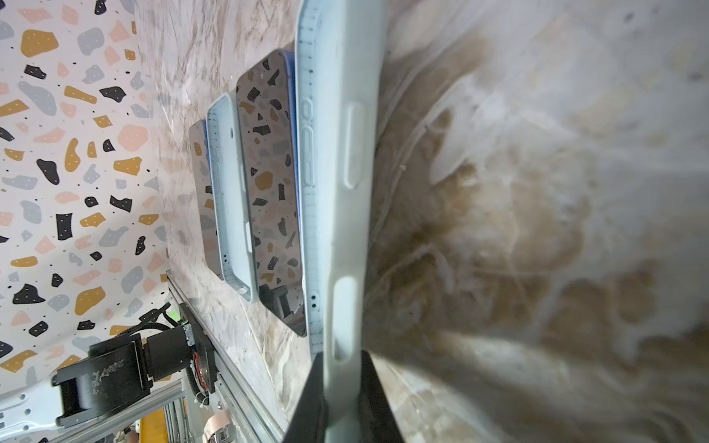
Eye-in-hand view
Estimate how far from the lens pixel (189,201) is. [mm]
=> 357
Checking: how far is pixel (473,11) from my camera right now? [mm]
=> 72
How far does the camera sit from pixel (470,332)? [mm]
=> 86
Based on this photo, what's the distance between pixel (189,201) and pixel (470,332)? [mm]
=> 386
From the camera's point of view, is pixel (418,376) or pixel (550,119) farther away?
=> pixel (418,376)
